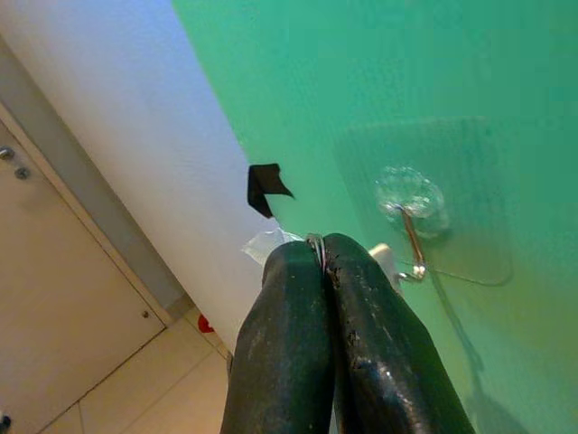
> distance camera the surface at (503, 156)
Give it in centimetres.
roughly 8.8 cm
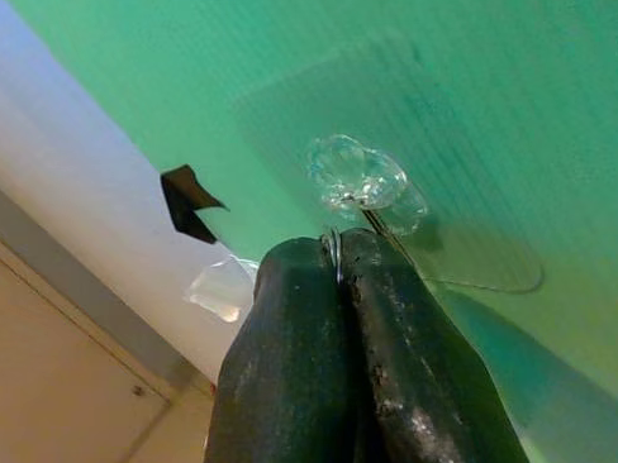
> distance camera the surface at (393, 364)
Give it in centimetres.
roughly 6.4 cm
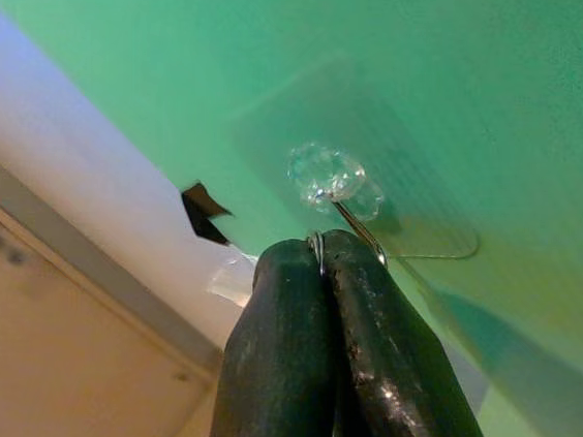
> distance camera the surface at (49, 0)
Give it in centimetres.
roughly 12.2 cm
